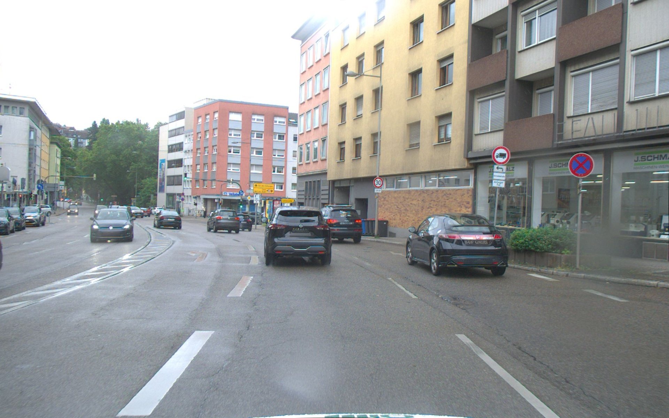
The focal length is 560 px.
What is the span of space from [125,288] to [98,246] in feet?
41.7

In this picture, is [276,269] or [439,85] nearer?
[276,269]

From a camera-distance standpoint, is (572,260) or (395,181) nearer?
(572,260)

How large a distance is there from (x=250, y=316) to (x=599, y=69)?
1616cm

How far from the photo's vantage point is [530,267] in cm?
1491

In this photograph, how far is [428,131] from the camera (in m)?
29.8

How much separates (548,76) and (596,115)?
415 cm

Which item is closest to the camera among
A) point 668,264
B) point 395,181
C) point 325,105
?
point 668,264

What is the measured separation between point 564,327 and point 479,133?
18961 millimetres

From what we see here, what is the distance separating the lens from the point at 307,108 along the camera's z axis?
52.8 metres

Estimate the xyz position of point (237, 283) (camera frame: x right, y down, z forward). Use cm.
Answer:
(-212, 153, 1164)

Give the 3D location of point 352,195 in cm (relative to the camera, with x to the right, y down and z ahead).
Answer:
(91, -73, 4201)

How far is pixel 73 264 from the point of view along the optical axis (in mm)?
15439

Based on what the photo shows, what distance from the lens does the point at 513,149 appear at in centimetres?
2270

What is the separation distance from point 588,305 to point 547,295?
3.76 feet

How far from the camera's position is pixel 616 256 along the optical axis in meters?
17.5

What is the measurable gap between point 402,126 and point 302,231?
19221mm

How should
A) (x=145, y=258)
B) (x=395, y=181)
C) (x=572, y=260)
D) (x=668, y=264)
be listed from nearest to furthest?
(x=572, y=260), (x=668, y=264), (x=145, y=258), (x=395, y=181)

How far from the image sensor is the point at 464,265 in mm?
12807

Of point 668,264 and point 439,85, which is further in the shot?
point 439,85

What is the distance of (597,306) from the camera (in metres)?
9.13

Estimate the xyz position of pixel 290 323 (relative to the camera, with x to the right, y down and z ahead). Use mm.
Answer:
(-680, 1521, 7645)

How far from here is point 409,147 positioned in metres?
32.2
